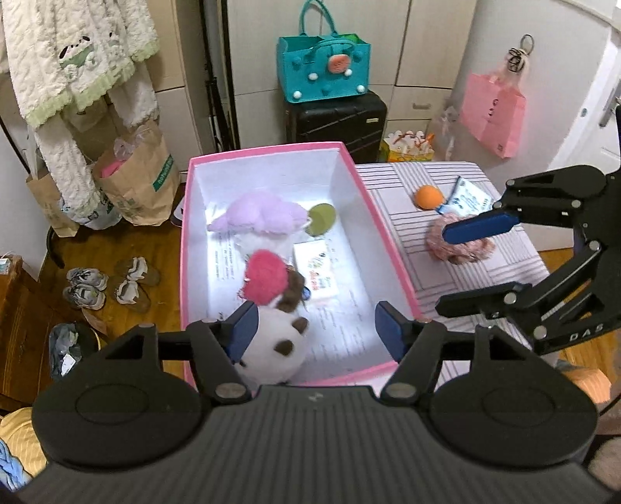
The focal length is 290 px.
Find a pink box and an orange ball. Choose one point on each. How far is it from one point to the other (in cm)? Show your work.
Pink box: pixel (307, 174), depth ≈ 39.3 cm
Orange ball: pixel (427, 198), depth ≈ 43.0 cm
Difference across the image ≈ 19.1 cm
Depth difference = 43.0 − 39.3 = 3.7 cm
Distance = √(difference across the image² + depth difference²) = √(19.1² + 3.7²) = 19.5 cm
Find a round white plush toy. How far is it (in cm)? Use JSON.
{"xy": [276, 351], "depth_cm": 24.0}
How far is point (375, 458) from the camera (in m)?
0.036
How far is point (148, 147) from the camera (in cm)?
87.5
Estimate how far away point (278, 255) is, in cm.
33.8
